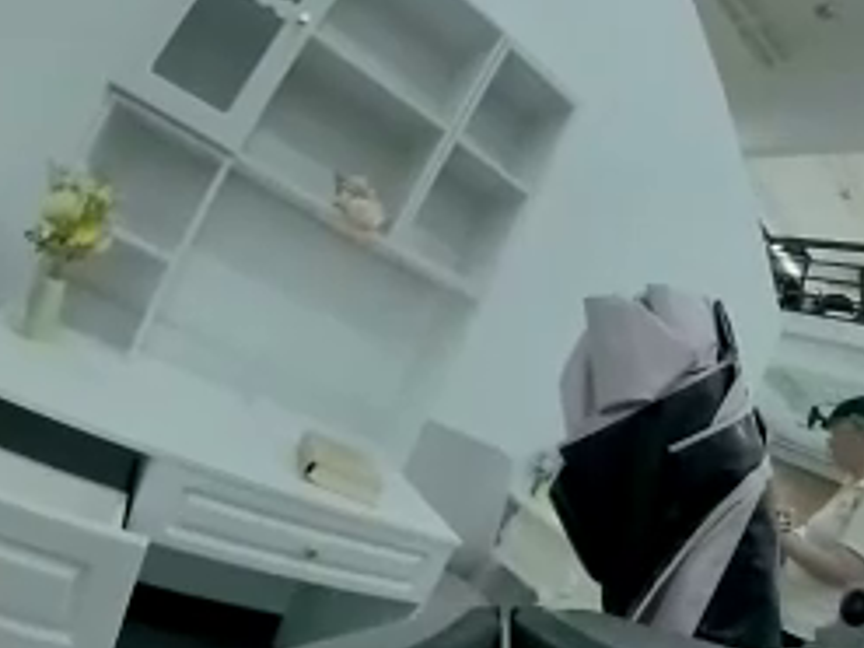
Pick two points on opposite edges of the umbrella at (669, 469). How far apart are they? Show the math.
Physical size ≈ 7.7 cm
Edges: (553, 474), (770, 465)
Size in the image = √((770 - 553)² + (474 - 465)²) = 217 px
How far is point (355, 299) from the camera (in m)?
1.543
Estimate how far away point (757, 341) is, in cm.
269.8
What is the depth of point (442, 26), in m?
1.390
